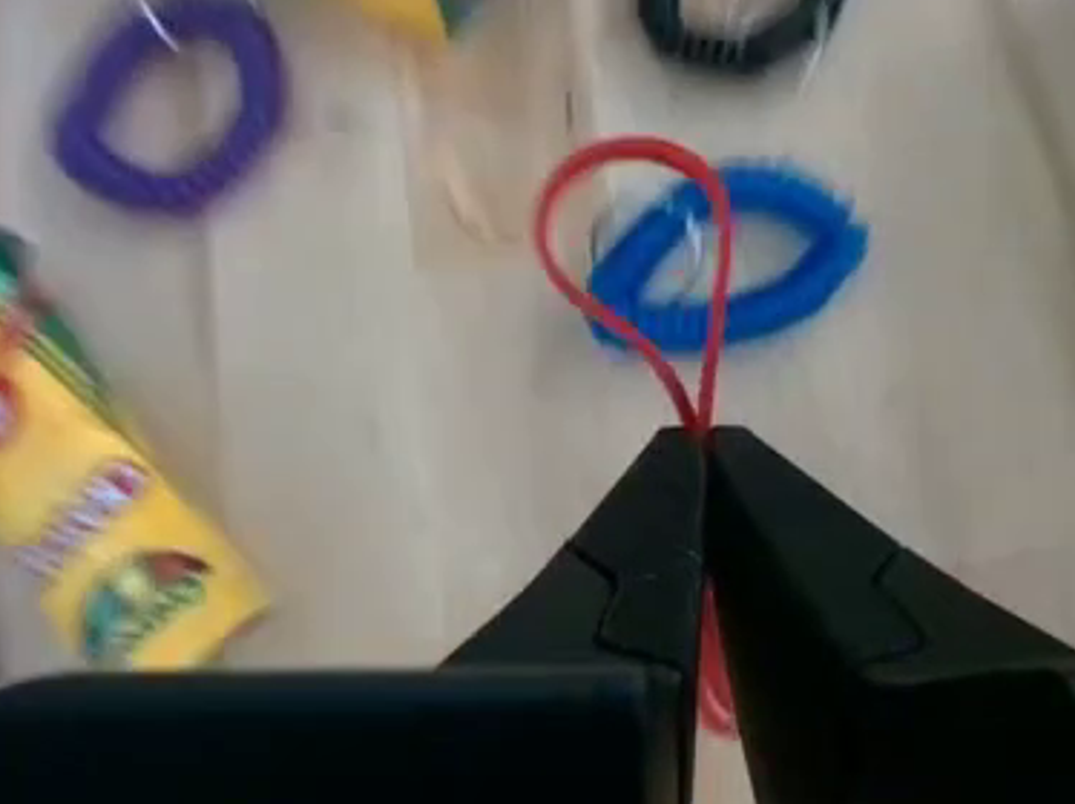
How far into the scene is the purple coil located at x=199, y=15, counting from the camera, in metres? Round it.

0.21

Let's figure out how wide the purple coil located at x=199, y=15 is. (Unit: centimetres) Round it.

5

